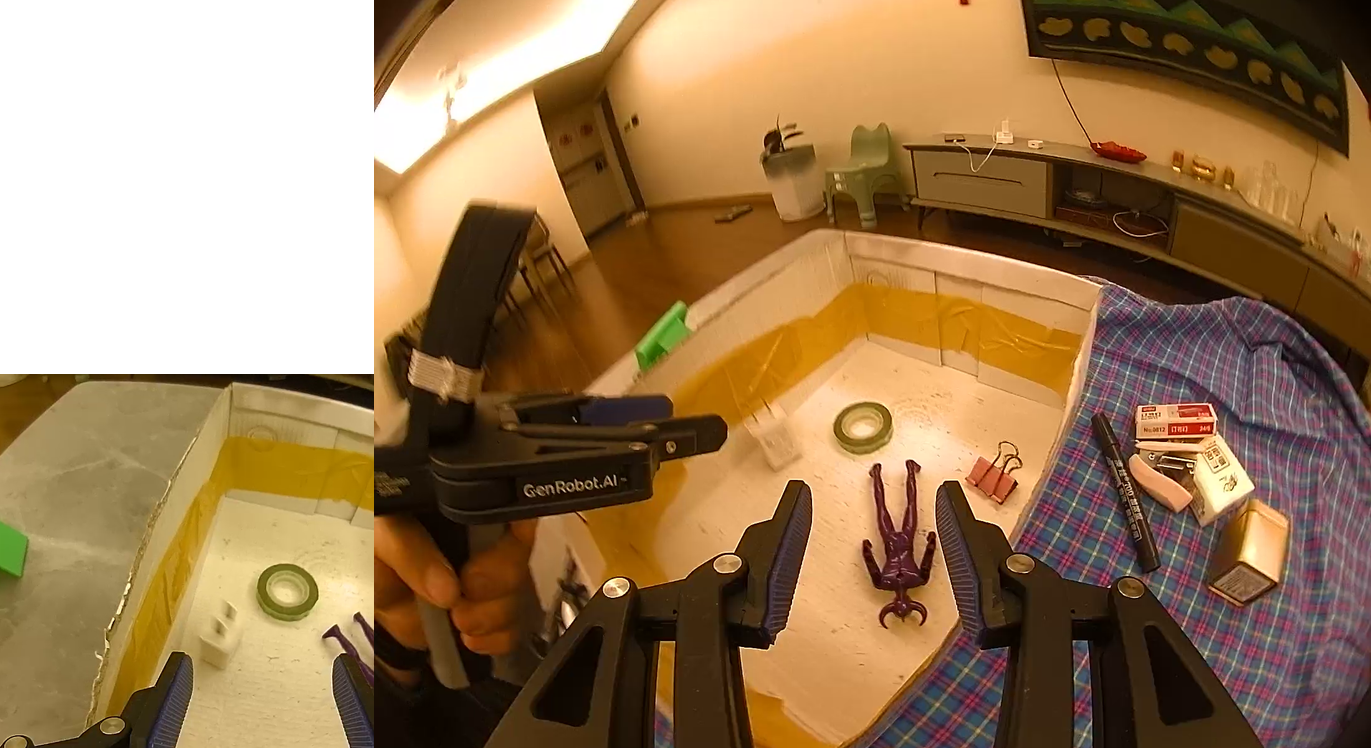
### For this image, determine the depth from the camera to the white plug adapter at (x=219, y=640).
~20.1 centimetres.

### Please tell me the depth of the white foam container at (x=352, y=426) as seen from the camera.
~22.5 centimetres.

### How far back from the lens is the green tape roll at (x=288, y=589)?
~25.6 centimetres.

